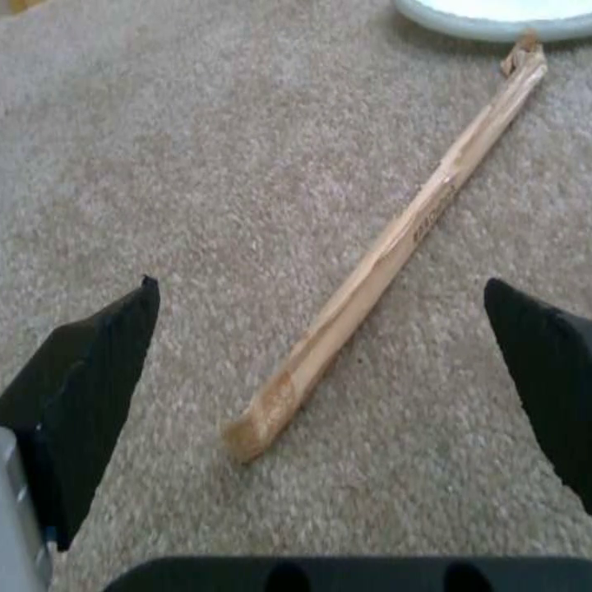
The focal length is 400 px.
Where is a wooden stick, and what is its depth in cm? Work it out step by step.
Location: (406, 230)
Endpoints: (232, 456), (543, 50)
Span in pixels = √((543 − 232)² + (456 − 50)²) = 511 px
Real span ≈ 24.4 cm
Distance = focal length × real span ÷ span in pixels = 400 × 24.4 ÷ 511 = 19.1 cm
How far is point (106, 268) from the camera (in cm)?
21.9
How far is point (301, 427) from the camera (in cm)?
15.4
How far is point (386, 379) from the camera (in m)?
0.159
